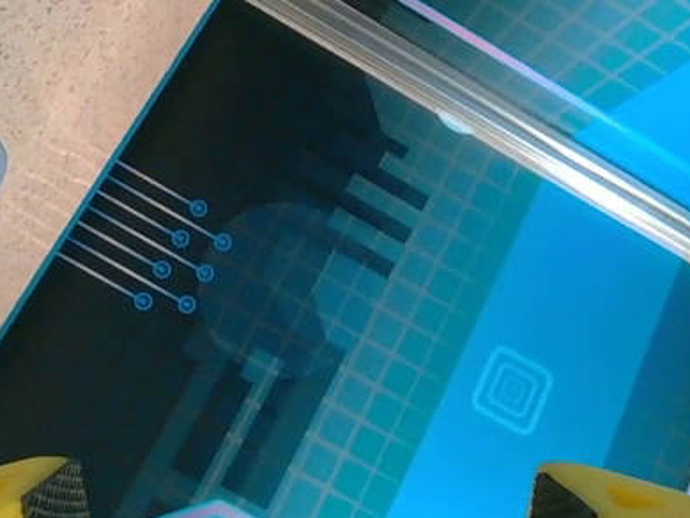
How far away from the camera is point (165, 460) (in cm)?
65.4

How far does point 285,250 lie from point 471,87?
27.4 cm

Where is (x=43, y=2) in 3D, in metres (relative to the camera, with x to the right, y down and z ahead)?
(-0.149, -0.127, 0.325)

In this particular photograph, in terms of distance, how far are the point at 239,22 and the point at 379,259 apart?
0.303 meters

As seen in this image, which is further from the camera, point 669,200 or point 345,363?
point 669,200

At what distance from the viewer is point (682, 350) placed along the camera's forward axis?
31.71 inches

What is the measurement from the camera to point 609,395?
2.548 ft

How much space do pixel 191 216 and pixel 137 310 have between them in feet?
0.361

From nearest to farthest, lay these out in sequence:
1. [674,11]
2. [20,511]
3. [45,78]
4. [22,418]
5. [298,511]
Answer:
[20,511] < [45,78] < [674,11] < [22,418] < [298,511]

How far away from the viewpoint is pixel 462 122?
0.785m

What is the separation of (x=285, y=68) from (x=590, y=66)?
1.020ft

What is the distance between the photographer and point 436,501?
71.2 cm

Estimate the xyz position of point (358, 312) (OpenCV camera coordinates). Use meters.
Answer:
(0.012, 0.055, 0.727)

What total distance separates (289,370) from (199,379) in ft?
0.298

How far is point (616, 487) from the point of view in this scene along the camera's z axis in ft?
0.272

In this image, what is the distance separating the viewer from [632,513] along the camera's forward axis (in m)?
0.076

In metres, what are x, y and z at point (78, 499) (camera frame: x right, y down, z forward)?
(-0.036, 0.033, 0.091)

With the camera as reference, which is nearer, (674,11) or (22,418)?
(674,11)

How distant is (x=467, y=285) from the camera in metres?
0.761

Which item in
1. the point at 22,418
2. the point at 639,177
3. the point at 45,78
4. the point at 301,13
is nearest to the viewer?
the point at 45,78

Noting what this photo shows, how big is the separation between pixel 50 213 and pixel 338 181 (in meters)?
0.315

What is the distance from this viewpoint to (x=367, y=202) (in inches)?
29.47

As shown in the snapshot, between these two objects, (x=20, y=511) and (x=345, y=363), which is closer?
(x=20, y=511)
